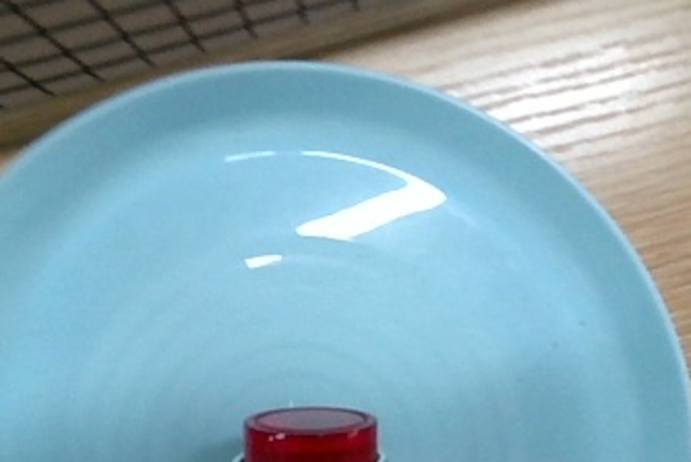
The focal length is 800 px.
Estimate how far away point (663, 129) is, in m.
0.20
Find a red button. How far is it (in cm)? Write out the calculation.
Location: (303, 442)
Endpoints: (245, 442), (375, 442)
Span in the image = 375 - 245 = 130 px
Physical span ≈ 2.3 cm
Distance = focal length × physical span / span in the image = 800 × 2.3 / 130 = 14.2 cm
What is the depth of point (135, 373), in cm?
19.3
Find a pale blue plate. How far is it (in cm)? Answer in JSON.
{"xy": [232, 241], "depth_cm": 19.1}
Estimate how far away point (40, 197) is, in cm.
17.9
